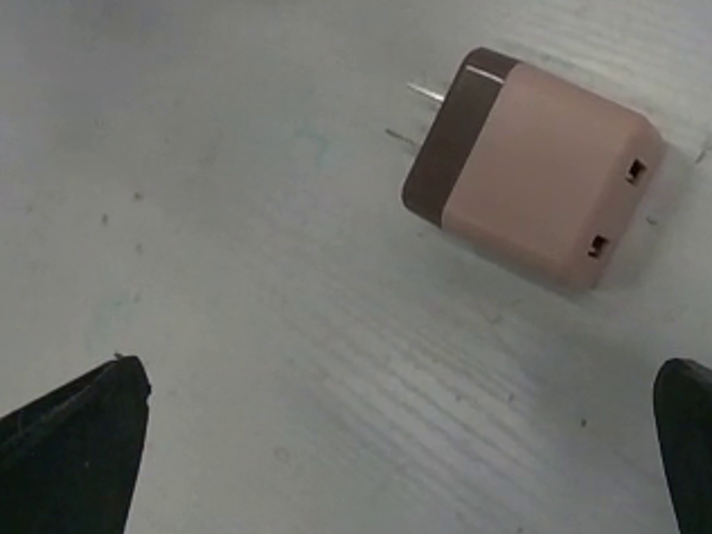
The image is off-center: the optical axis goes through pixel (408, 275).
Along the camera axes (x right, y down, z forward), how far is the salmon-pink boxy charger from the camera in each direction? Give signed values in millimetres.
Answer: (26, -22, 188)
